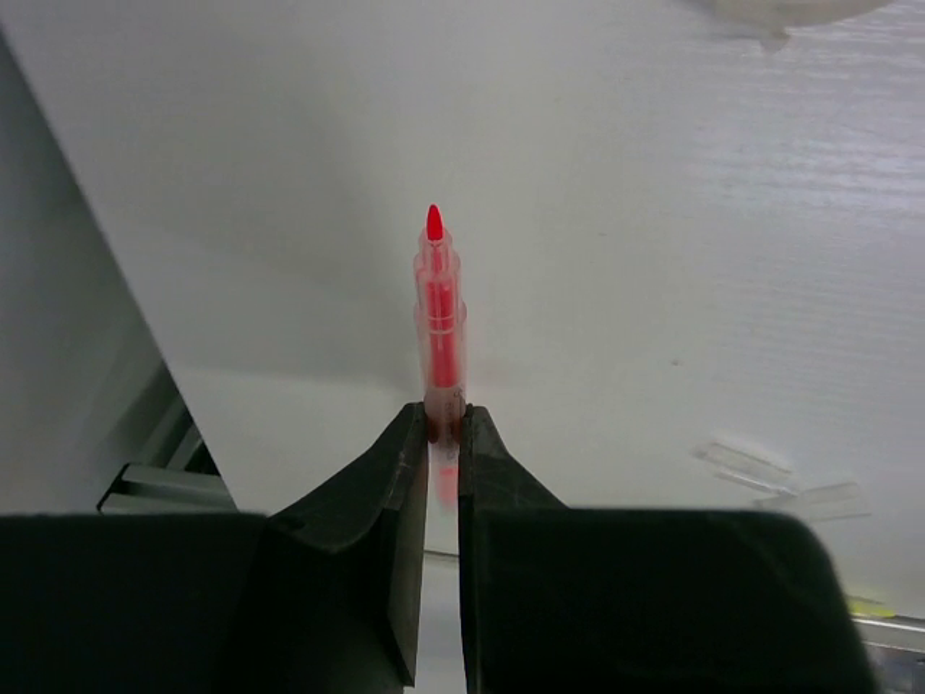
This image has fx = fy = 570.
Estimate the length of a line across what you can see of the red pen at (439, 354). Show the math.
Real span ≈ 1.3 cm
Endpoints: (420, 355), (464, 354)
Span in pixels = √((464 - 420)² + (355 - 354)²) = 44 px
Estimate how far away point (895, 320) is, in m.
0.147
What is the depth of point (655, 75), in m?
0.114
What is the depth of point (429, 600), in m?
0.301
